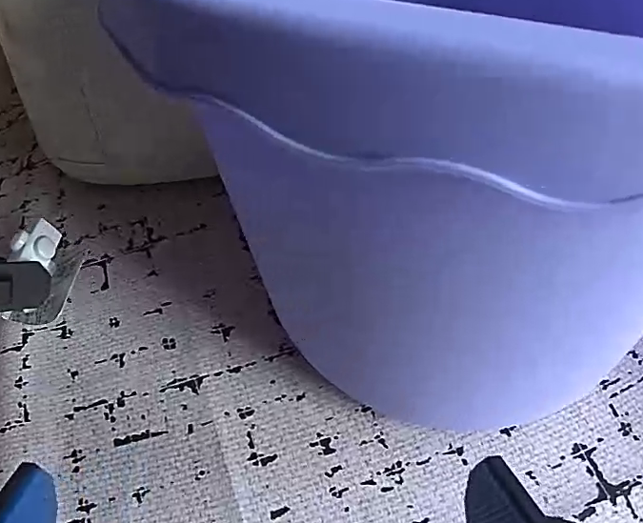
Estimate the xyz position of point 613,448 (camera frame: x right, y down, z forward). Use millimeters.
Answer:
(110, 66, 189)

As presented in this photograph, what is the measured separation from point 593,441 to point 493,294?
12.3 cm

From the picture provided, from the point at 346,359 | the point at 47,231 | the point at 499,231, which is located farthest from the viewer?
the point at 47,231

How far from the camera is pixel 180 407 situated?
0.21m

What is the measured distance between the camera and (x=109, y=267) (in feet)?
0.87

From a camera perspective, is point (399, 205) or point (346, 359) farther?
point (346, 359)

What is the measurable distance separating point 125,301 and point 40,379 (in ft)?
0.17

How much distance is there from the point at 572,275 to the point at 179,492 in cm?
15.0

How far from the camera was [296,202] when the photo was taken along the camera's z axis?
0.11 metres

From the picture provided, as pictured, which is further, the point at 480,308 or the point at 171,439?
the point at 171,439

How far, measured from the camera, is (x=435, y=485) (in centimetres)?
18.6

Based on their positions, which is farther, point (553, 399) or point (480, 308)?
point (553, 399)

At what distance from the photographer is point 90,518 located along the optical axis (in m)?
0.18

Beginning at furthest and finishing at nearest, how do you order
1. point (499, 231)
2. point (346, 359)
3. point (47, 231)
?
1. point (47, 231)
2. point (346, 359)
3. point (499, 231)

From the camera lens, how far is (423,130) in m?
0.07

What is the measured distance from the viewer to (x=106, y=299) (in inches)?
9.86

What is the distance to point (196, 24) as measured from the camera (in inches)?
2.91

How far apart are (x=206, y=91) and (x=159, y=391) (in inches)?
6.35

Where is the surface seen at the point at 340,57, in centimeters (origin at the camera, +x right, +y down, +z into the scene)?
(0.3, -2.4, 6.6)

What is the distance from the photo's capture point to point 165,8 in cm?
7.6

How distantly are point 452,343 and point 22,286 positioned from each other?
0.16 metres

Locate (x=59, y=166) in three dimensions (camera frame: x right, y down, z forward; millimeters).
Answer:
(-141, -54, 294)
